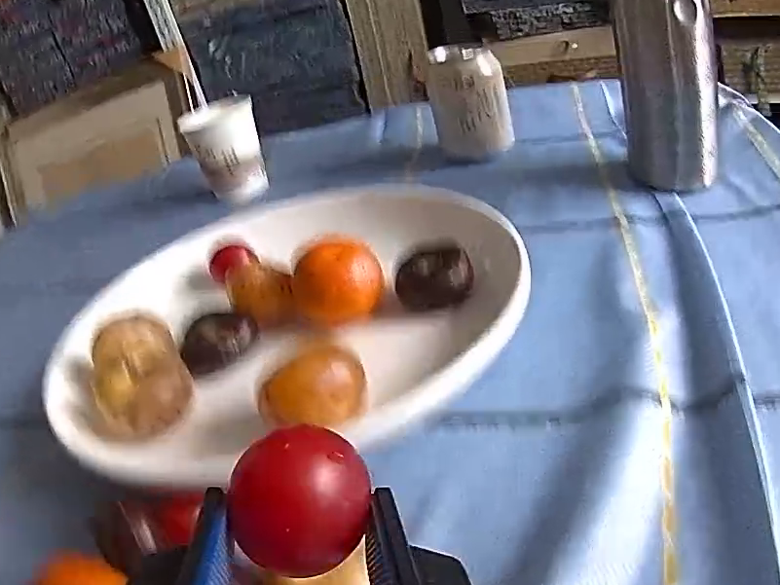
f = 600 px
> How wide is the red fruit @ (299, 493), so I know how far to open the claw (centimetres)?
Just about 2.7 centimeters.
